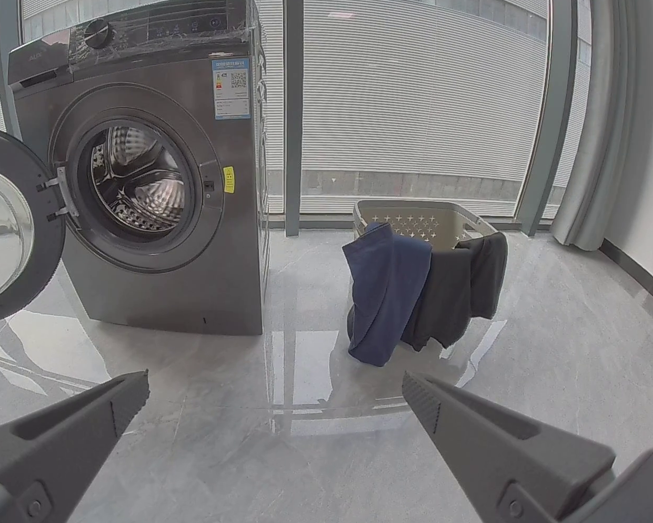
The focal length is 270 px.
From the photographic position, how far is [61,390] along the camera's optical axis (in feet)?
1.594

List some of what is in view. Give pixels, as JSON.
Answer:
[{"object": "windows", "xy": [416, 45]}]

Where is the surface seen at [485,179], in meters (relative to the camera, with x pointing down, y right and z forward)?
(-0.456, 0.954, 1.503)

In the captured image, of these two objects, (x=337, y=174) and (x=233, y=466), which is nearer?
(x=233, y=466)

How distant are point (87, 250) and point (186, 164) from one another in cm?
39.1

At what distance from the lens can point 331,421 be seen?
0.605 m

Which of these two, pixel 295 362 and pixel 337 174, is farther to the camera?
pixel 337 174

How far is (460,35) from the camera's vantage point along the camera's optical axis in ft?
3.424

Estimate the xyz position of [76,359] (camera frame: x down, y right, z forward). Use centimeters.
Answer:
(31.4, -70.8, 57.2)

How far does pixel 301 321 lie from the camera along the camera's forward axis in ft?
2.847

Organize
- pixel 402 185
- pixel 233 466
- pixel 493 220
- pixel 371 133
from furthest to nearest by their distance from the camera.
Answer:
pixel 493 220, pixel 402 185, pixel 371 133, pixel 233 466

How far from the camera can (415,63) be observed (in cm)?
110.4

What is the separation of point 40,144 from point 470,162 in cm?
182.0

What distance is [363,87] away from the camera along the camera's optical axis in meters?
1.134

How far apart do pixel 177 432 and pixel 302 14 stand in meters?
1.378

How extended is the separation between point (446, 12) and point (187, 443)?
187.0 cm

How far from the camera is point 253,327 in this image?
2.456 feet

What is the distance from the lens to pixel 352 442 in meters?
0.566
